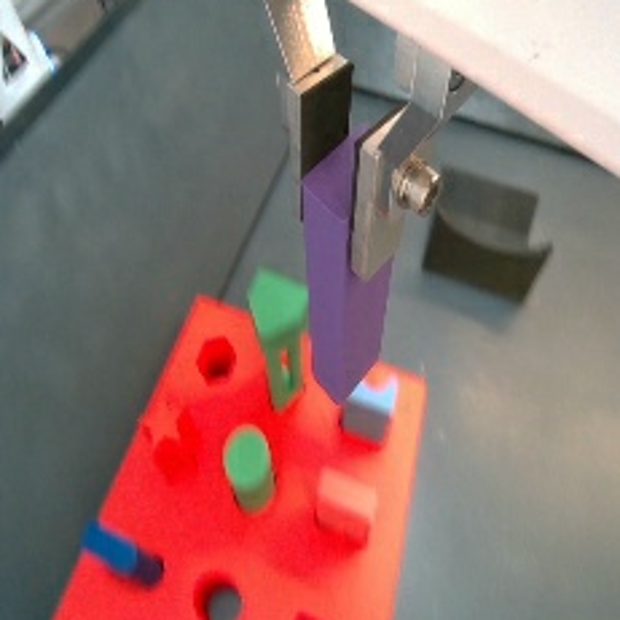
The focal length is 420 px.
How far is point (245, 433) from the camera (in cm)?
30.8
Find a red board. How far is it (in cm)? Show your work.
Position in the image: (170, 492)
Endpoints: (123, 464), (399, 568)
Span in pixels = √((399 − 123)² + (568 − 464)²) = 295 px
True span ≈ 23.0 cm
Distance = focal length × true span / span in pixels = 420 × 23.0 / 295 = 32.7 cm
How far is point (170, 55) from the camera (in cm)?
46.1
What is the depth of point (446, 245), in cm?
46.4
